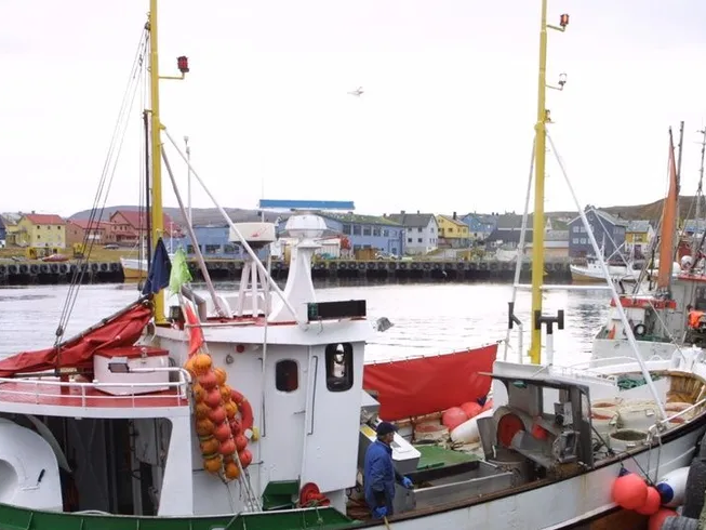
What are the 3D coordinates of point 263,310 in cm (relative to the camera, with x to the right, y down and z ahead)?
(-129, 66, 1127)

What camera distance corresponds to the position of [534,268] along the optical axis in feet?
39.5

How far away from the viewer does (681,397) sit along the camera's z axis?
49.0 ft

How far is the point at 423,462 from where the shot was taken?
1049 centimetres

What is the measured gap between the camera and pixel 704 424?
12731 millimetres

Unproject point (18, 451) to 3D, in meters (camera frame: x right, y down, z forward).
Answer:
(-3.54, 1.98, 8.41)

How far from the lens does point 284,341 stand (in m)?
8.91

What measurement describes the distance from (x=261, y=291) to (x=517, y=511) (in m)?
4.42

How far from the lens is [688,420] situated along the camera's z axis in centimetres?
1243

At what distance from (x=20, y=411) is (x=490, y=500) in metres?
5.35

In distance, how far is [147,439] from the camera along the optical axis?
936cm

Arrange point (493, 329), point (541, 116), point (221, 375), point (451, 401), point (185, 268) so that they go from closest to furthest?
point (221, 375)
point (185, 268)
point (541, 116)
point (451, 401)
point (493, 329)

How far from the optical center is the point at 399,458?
32.0ft

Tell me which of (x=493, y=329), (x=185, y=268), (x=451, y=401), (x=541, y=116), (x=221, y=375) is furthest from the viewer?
(x=493, y=329)

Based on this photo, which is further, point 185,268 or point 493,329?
point 493,329

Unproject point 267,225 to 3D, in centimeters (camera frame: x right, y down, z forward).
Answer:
(-103, -48, 949)

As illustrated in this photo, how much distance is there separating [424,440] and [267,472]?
4173 mm

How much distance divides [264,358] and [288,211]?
2.33 metres

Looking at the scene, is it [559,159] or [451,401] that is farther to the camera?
[451,401]

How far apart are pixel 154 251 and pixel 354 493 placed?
4.04 metres

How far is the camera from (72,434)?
10.0 m

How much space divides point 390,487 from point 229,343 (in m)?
2.44
